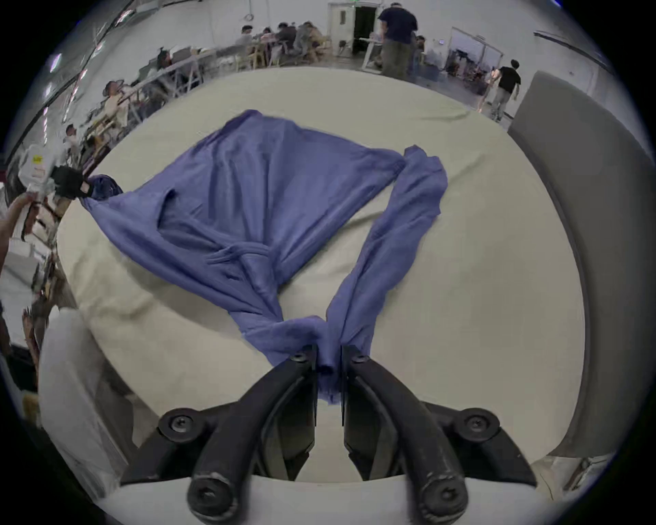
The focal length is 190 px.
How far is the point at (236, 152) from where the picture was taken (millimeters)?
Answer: 207
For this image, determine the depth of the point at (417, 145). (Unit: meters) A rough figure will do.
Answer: 0.33
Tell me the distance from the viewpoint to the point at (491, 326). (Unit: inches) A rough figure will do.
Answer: 7
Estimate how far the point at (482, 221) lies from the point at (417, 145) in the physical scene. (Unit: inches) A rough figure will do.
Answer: 8
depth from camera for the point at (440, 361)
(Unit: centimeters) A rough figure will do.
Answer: 17
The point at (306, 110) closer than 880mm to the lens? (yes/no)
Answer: yes
